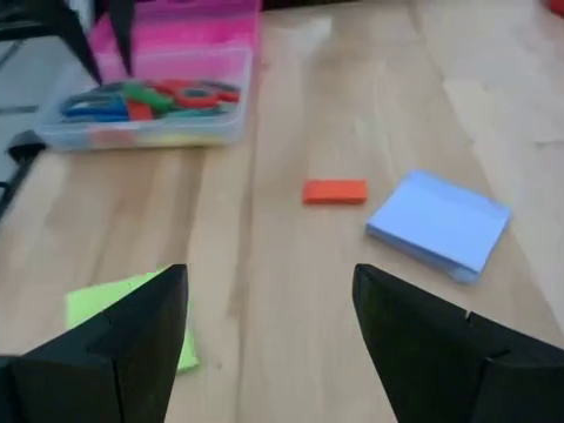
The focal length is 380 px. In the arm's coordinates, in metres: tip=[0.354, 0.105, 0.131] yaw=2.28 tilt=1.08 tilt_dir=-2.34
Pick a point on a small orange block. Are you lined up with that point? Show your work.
Small orange block: pixel (334, 192)
Where the gripper would land if lowered vertically: (293, 408)
Gap right in the image ≈ 0.048 m
Gap up in the image ≈ 0.155 m
Image right, in the arm's axes = (cos(yaw), sin(yaw)) = (cos(2.28), sin(2.28)) = (-0.651, 0.759)
Image up, in the arm's axes = (-sin(yaw), cos(yaw)) = (-0.759, -0.651)
Move = gap right × image right + gap up × image up = 0.048 × (-0.651, 0.759) + 0.155 × (-0.759, -0.651) = (-0.149, -0.064) m
New position = tip + move = (0.354, 0.105) + (-0.149, -0.064) = (0.205, 0.041) m
Distance to move = √((-0.149)² + (-0.064)²) = 0.162 m
Lined up (within 0.02 m)? 0.162 ≥ 0.02, so no
